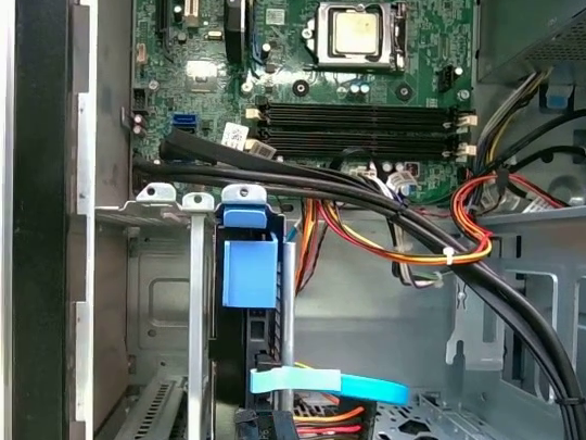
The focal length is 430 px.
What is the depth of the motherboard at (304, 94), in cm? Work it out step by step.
True span ≈ 24.2 cm
Edge pixels: (133, 91), (472, 98)
Span in the image = sqrt((472 - 133)^2 + (98 - 91)^2) = 339 px
Depth = focal length * true span / span in the image = 430 * 24.2 / 339 = 30.7 cm
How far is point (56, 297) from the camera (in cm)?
15.0
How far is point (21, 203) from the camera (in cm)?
14.8
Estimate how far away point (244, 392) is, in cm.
17.7
